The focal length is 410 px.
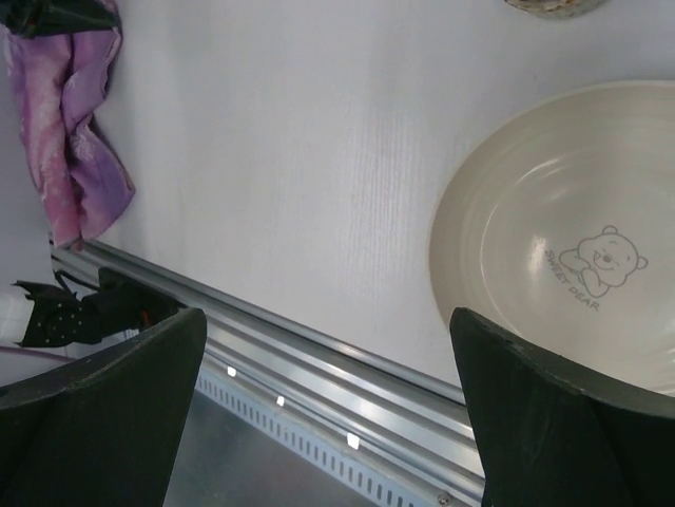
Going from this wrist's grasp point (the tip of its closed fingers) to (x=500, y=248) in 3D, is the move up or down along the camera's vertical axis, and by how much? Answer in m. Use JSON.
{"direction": "up", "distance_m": 0.026}

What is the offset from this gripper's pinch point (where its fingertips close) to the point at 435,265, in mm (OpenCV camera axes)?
(74, -14, 149)

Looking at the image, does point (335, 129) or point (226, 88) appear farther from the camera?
point (226, 88)

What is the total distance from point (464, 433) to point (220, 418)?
0.34m

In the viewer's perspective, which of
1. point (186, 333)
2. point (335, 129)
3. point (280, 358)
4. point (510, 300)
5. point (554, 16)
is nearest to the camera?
point (186, 333)

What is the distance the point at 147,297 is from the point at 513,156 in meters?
0.50

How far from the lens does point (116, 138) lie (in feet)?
1.77

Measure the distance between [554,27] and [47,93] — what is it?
0.62m

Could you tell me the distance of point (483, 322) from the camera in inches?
4.90

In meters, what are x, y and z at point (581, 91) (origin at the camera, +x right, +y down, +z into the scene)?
(0.134, -0.091, 0.224)

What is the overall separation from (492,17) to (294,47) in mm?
158

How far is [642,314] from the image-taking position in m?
0.24

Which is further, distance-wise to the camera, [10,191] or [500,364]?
[10,191]

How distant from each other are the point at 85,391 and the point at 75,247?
731mm

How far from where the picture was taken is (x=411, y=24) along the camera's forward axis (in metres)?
0.28

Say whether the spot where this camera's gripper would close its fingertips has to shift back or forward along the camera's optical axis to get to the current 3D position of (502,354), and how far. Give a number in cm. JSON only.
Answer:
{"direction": "back", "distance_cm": 4.4}

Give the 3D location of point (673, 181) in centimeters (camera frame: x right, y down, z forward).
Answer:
(17.6, -4.0, 21.4)

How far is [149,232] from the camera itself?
0.54 metres

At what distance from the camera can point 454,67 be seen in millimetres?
265

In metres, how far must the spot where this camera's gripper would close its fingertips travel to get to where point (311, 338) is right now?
0.27

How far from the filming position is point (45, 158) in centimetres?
60.6

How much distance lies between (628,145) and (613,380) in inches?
7.47

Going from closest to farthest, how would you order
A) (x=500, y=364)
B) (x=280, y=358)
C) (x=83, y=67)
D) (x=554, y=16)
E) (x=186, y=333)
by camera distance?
(x=500, y=364) < (x=186, y=333) < (x=554, y=16) < (x=280, y=358) < (x=83, y=67)

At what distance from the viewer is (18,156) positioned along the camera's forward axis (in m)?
0.70

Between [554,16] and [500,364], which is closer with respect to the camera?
[500,364]

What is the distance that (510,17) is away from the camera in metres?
0.24

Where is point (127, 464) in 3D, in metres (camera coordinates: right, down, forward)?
(-0.048, 0.047, 0.093)
